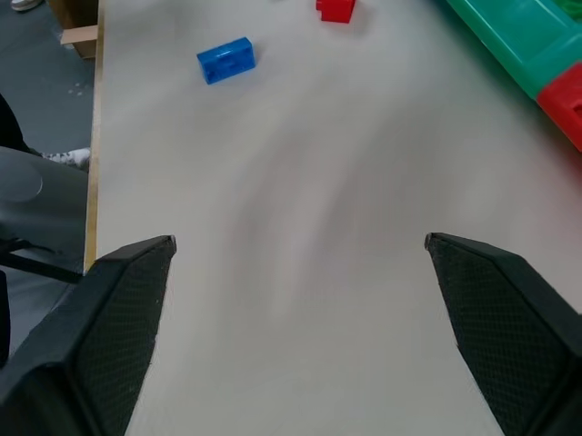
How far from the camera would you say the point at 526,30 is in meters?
0.17

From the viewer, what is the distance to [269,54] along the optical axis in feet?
0.74

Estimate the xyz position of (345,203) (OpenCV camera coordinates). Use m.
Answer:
(0.028, -0.006, 0.171)

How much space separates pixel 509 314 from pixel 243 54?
19.0 centimetres

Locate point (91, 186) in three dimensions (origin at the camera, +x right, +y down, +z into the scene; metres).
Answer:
(-0.094, -0.015, 0.173)

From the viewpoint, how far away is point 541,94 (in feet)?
0.52

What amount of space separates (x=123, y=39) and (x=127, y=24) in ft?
0.06

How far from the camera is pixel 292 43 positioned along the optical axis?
231 mm

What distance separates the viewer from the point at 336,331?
0.467 feet

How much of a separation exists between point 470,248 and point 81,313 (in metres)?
0.08

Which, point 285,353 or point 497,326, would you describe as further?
point 285,353

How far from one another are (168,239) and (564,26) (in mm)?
187

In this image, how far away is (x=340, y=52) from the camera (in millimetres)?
227

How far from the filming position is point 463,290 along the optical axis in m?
0.08

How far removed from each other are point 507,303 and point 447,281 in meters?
0.02

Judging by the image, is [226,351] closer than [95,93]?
Yes

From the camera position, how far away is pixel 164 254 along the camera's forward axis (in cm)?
9.2

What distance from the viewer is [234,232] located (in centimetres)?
16.9

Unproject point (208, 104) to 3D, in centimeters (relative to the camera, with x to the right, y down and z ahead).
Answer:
(-4.5, -6.4, 20.7)

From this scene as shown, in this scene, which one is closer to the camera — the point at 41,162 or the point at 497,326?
the point at 497,326

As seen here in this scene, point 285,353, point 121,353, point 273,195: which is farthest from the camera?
point 273,195

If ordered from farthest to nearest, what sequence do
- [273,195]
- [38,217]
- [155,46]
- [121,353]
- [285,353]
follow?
1. [38,217]
2. [155,46]
3. [273,195]
4. [285,353]
5. [121,353]

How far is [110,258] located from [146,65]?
190 mm
